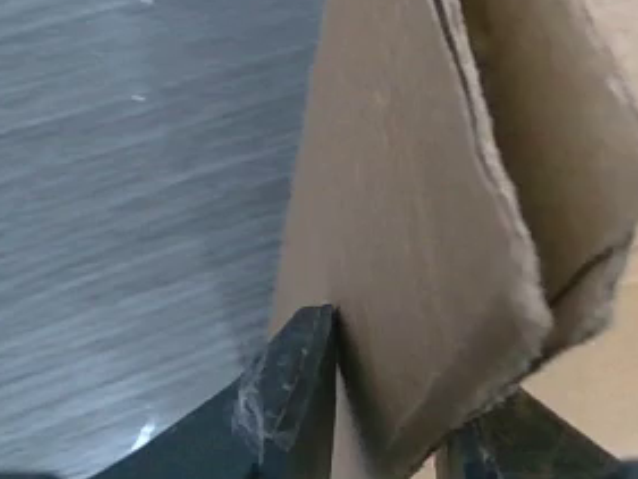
So how far is the spot at (x=487, y=291) from the spot at (x=223, y=289), in m? Format: JSON
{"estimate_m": 0.167}
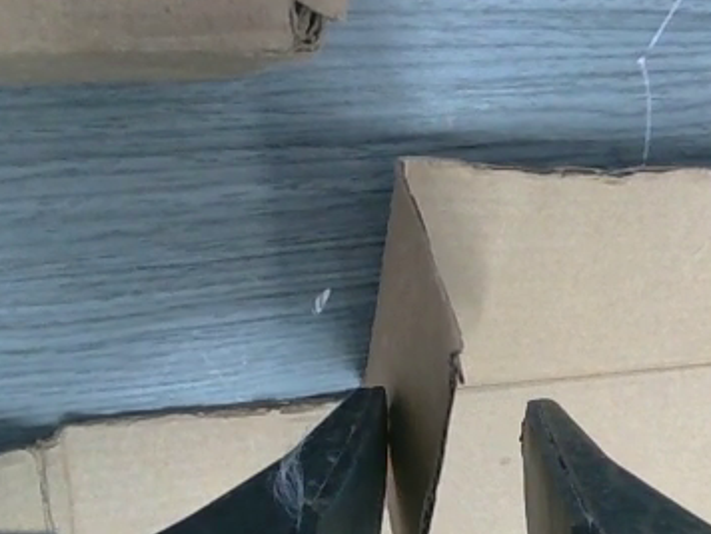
So how far is the spot at (x=318, y=351) from the spot at (x=398, y=83), in m? Format: JSON
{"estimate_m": 0.060}
